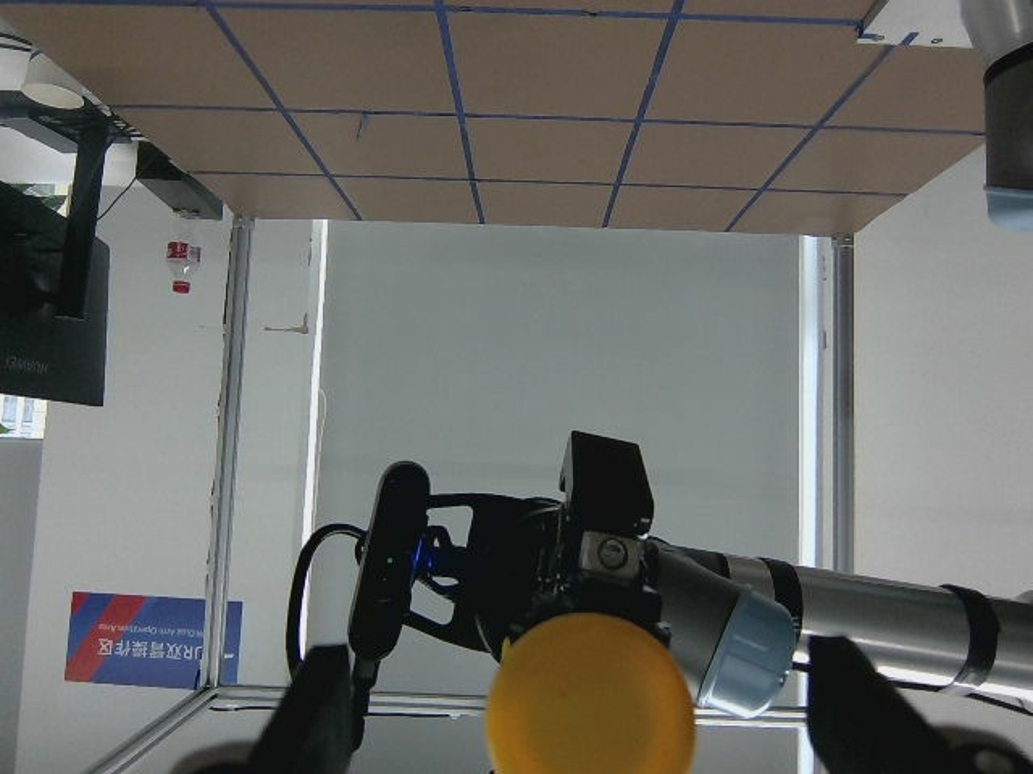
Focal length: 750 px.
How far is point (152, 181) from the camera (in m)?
1.34
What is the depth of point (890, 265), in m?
2.47
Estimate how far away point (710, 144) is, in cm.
106.9
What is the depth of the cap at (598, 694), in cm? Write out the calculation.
Actual span: about 5.6 cm
Edges: (491, 694), (690, 694)
Span in the image = 690 - 491 = 199 px
Distance = focal length * actual span / span in the image = 750 * 5.6 / 199 = 21.1 cm
